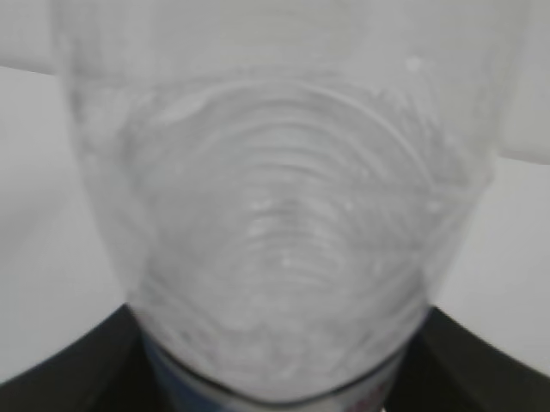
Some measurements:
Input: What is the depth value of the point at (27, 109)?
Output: 21.0 inches
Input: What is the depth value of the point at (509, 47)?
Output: 14.5 inches
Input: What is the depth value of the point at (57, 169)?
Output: 17.1 inches
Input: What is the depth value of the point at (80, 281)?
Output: 12.7 inches
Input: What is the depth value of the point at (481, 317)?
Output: 11.2 inches
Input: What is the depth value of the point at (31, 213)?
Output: 15.1 inches
